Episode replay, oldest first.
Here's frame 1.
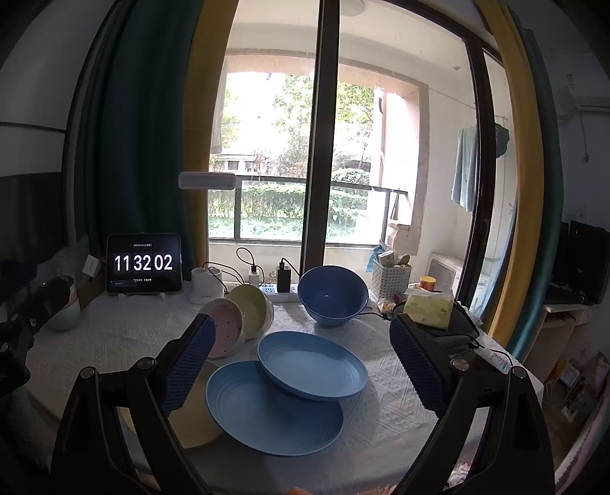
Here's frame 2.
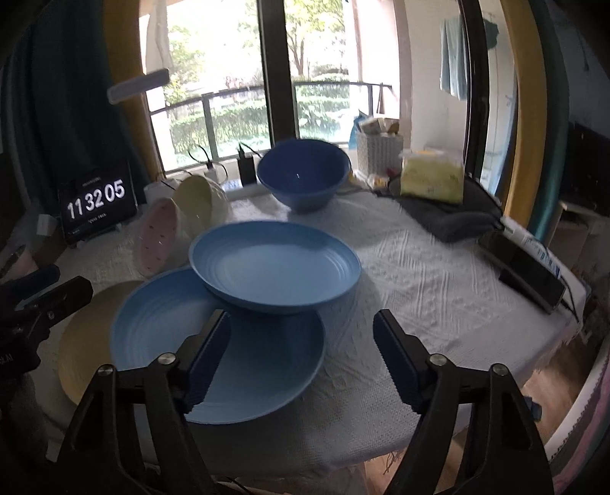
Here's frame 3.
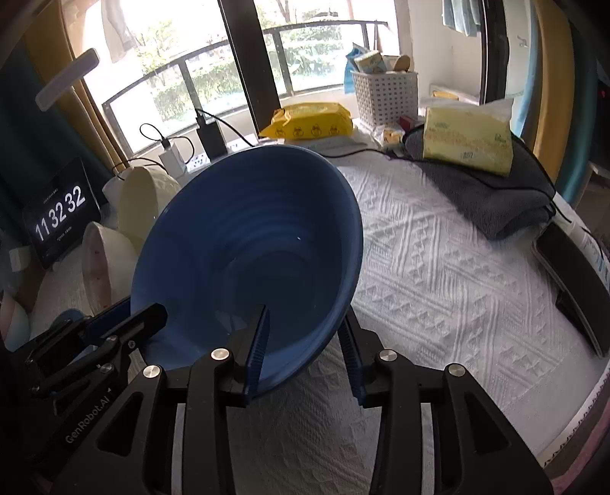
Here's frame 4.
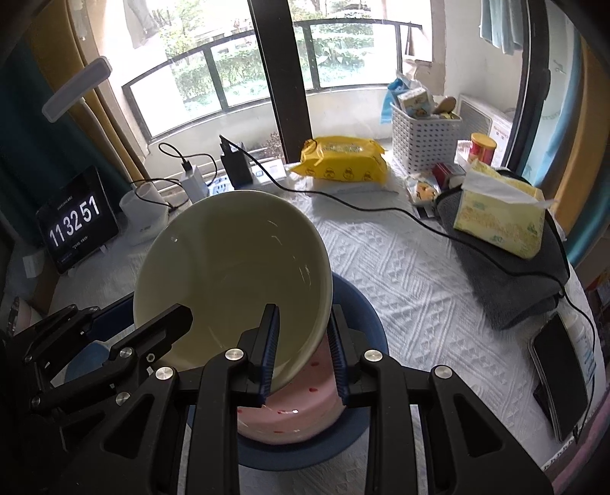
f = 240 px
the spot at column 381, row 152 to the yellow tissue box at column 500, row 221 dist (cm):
22.0
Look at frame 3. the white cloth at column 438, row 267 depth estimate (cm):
18.5
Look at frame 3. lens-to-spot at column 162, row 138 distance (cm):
33.2
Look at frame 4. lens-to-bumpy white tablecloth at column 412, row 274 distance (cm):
25.6
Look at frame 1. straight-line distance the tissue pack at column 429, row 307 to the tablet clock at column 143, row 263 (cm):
76.7
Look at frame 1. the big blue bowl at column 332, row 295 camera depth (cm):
59.3
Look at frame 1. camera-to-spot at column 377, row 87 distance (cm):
187.4
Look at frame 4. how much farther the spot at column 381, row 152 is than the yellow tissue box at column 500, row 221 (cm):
15.5
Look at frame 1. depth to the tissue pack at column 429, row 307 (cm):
47.7
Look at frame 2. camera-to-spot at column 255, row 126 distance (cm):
182.3
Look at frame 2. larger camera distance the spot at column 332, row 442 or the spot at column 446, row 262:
spot at column 446, row 262
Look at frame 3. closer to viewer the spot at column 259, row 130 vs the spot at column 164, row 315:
spot at column 164, row 315
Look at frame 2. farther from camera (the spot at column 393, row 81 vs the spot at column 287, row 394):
spot at column 393, row 81
